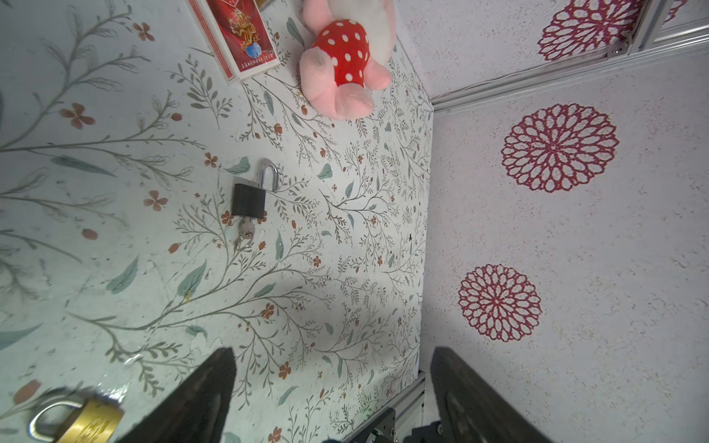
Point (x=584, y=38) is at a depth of 54 cm.
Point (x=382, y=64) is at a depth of 33 cm.
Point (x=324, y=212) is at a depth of 34 cm.
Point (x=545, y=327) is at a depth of 55 cm.
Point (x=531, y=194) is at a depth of 61 cm.
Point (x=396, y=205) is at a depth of 53 cm.
